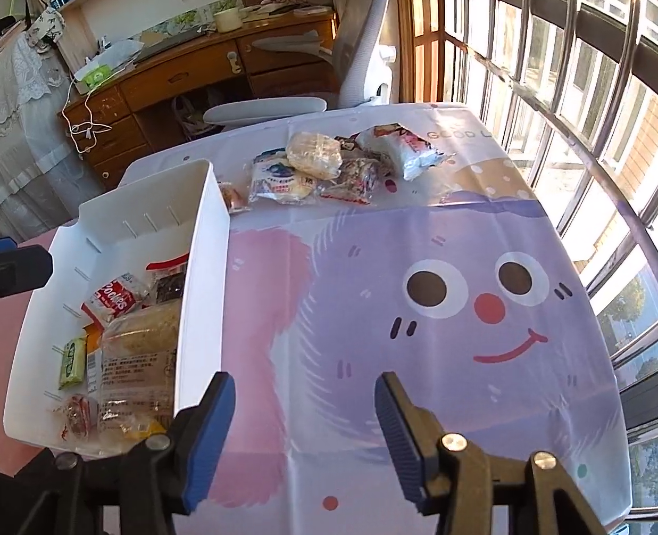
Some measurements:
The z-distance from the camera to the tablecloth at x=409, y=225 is 357 millimetres.
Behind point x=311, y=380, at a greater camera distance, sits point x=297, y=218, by 112 millimetres.
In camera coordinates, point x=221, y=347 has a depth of 298 millimetres.
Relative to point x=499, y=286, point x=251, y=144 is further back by 198 millimetres.
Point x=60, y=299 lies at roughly 314 millimetres from the camera.
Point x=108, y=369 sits 246 millimetres from the camera.
